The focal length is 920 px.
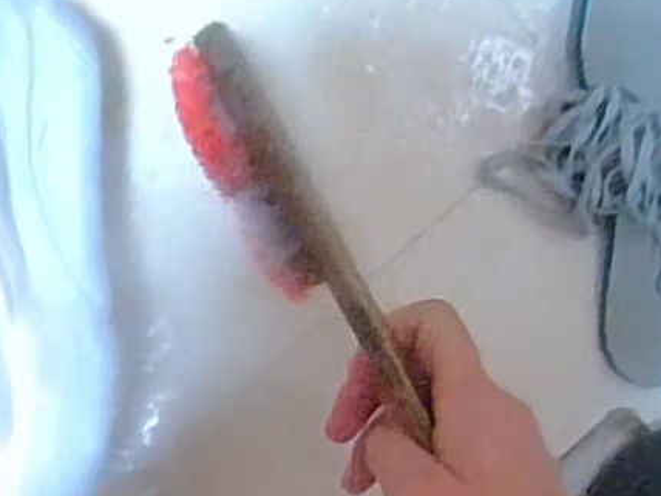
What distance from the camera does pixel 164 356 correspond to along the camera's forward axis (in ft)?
1.49

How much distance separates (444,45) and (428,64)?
12 mm

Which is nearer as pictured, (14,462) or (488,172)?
(14,462)

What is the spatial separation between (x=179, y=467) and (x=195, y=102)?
0.744 ft

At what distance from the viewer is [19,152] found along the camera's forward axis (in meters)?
0.36

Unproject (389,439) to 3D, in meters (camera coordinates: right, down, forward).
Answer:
(0.022, 0.070, 0.334)

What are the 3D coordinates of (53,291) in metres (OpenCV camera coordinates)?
(-0.107, 0.017, 0.354)

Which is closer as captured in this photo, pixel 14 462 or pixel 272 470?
pixel 14 462

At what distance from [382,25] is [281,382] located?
0.608 ft

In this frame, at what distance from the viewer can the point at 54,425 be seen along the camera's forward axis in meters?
0.34

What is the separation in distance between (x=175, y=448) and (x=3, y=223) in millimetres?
160

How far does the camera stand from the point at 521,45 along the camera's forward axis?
484mm

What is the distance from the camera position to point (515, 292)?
0.48 metres

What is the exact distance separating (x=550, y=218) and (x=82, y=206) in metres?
0.23

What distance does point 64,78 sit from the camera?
1.221ft

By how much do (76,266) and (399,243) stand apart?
0.600 feet

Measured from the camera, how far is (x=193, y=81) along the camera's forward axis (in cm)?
28.8

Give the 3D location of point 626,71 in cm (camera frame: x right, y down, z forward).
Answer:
(14.7, -8.6, 47.5)

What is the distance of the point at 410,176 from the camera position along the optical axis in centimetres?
48.2

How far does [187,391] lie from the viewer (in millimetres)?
453
